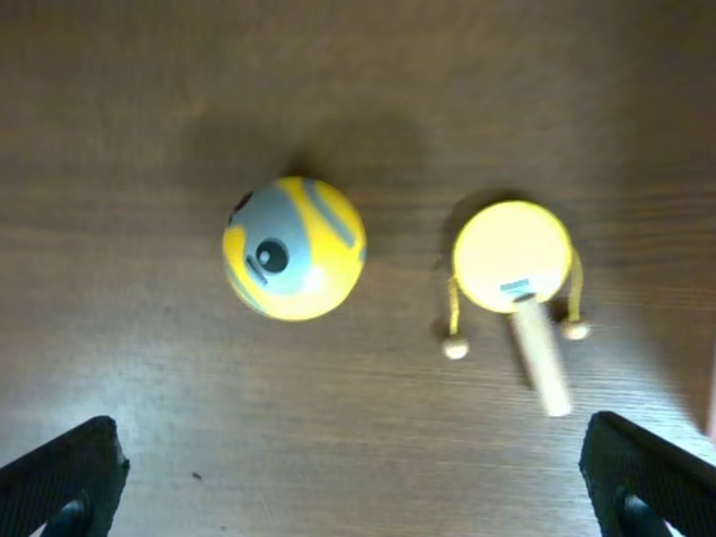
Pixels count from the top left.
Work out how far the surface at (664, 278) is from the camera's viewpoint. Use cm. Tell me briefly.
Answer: The camera is 22.1 centimeters from the surface at (664, 278).
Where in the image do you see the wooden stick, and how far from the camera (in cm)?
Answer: (542, 363), 22.5 centimeters
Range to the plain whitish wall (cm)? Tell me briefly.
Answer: I'd need a view that shows the plain whitish wall, and this one doesn't.
